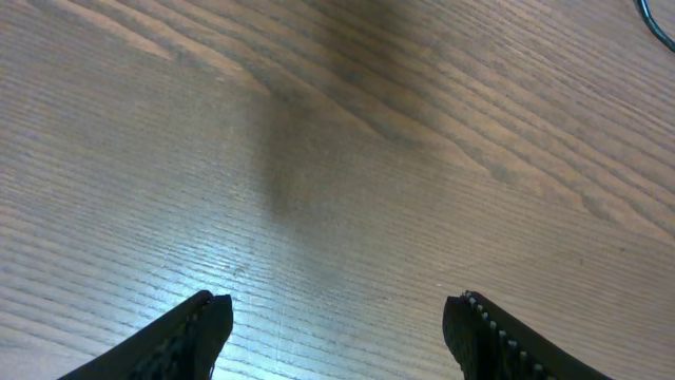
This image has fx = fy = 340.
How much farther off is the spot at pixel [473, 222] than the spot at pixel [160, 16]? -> 1.6 inches.
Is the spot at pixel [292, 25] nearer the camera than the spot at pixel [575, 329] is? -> Yes.
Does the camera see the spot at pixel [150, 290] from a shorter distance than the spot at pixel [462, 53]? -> Yes.
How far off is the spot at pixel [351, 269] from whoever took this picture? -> 8.8 inches.
